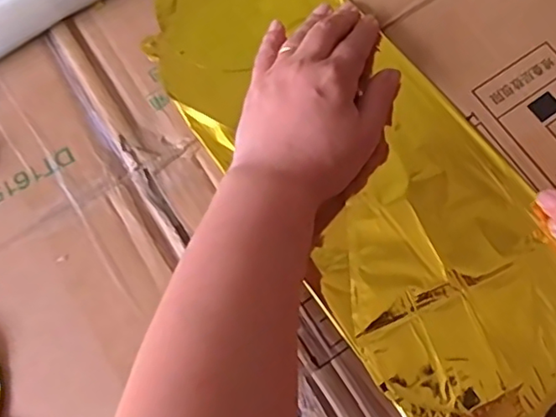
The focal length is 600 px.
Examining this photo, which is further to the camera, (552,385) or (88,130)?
(88,130)

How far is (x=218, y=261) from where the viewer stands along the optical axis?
0.293m

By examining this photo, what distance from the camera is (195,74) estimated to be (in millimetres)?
425

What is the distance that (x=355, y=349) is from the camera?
342 millimetres

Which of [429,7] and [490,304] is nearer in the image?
[490,304]

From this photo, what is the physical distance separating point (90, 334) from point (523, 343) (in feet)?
0.821

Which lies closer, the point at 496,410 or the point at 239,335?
the point at 239,335

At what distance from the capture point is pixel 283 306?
28.5 centimetres

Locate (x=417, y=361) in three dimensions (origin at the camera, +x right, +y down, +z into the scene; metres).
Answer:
(0.079, 0.087, 0.332)

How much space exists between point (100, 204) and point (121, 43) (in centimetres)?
12.2

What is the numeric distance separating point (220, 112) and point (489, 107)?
17.9cm

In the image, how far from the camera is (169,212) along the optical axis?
15.55 inches

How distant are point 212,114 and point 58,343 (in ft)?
0.542

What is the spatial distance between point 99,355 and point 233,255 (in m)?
0.126

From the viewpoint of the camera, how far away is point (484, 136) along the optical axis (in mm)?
368

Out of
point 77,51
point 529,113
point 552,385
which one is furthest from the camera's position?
point 77,51

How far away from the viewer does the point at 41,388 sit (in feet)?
1.218

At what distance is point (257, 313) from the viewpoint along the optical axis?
272mm

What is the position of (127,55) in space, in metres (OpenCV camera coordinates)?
(-0.102, -0.108, 0.443)

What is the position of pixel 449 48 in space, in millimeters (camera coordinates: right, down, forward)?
(118, -111, 394)

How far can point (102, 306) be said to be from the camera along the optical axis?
1.249 feet

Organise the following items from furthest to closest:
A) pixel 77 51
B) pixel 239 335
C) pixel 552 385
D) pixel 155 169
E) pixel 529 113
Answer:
pixel 77 51
pixel 155 169
pixel 529 113
pixel 552 385
pixel 239 335

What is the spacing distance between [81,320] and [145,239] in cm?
5.8
